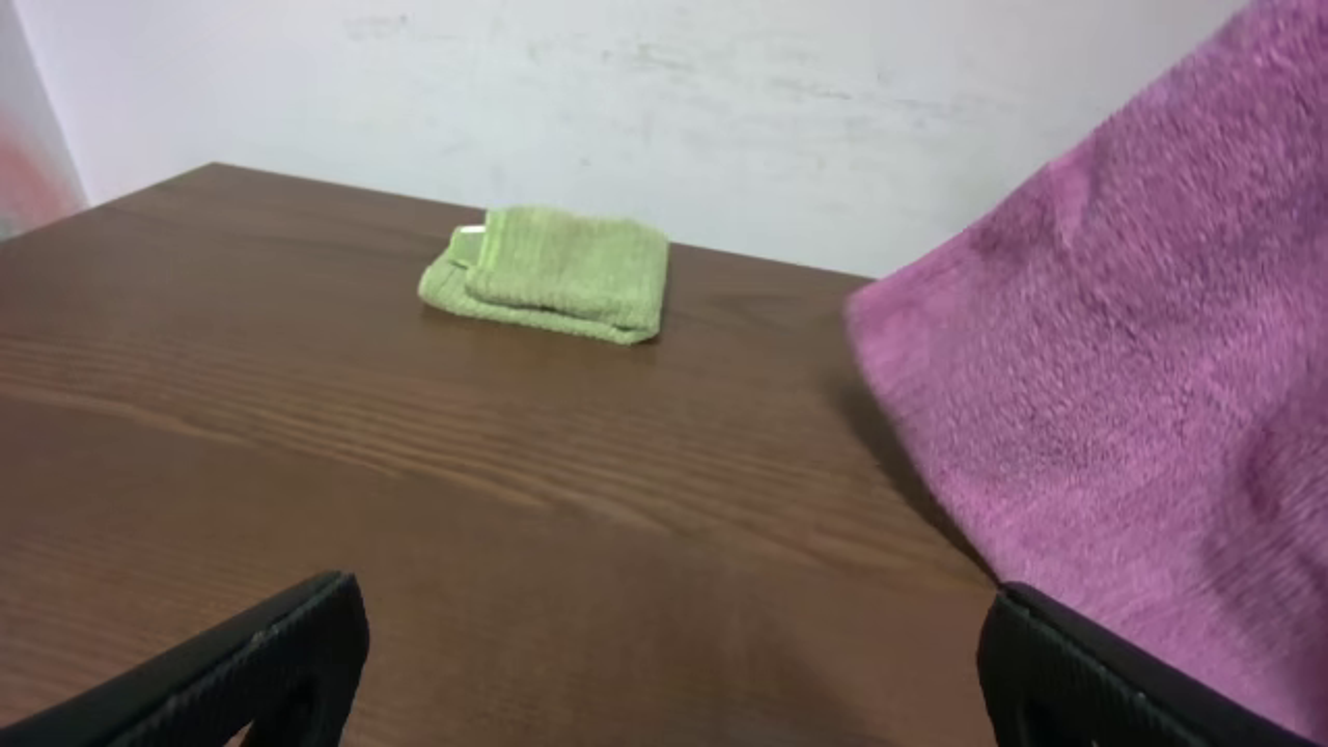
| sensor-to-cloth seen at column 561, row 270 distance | 0.482 m |
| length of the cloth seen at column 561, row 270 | 0.160 m |
